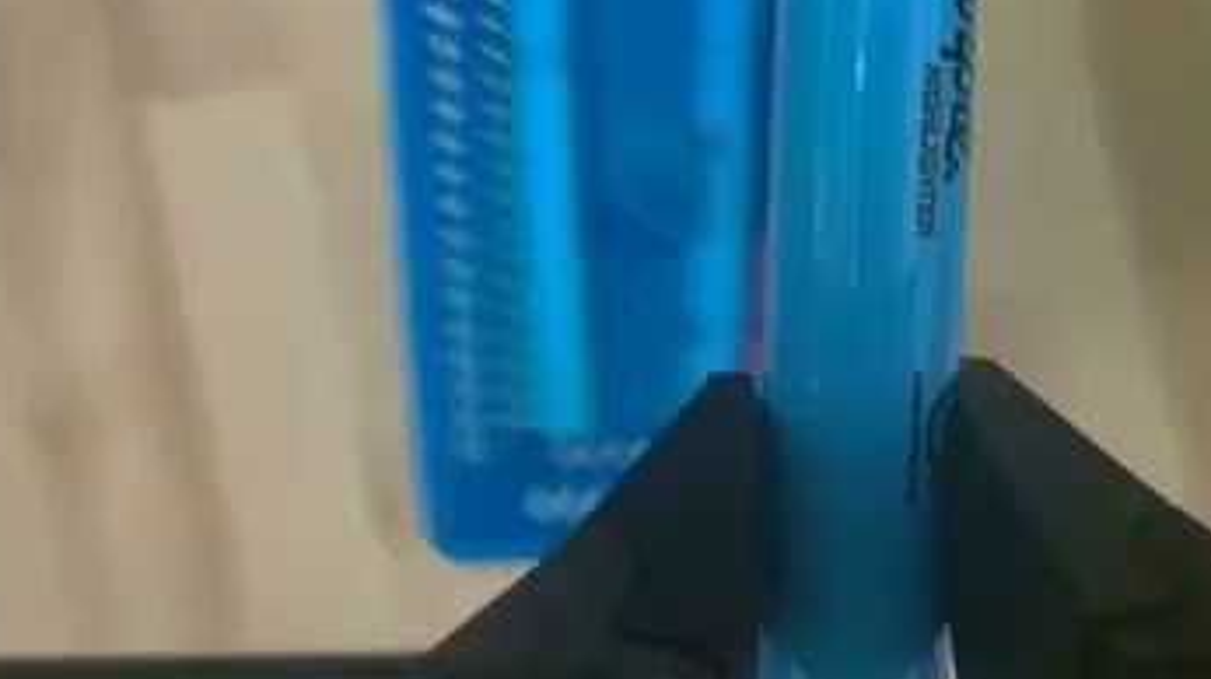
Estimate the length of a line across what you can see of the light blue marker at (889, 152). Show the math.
Physical span ≈ 1.6 cm
Opposite edges: (773, 148), (969, 156)
Span in pixels = √((969 − 773)² + (156 − 148)²) = 196 px
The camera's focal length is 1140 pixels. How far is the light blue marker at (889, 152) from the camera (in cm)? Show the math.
Depth = focal length × physical span ÷ span in pixels = 1140 × 1.6 ÷ 196 = 9.3 cm
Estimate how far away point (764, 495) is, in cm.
9.0
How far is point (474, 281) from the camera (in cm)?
26.1
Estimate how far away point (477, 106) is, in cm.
26.5
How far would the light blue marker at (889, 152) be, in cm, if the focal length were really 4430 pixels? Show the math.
Depth = focal length × physical span ÷ span in pixels = 4430 × 1.6 ÷ 196 = 36.2 cm
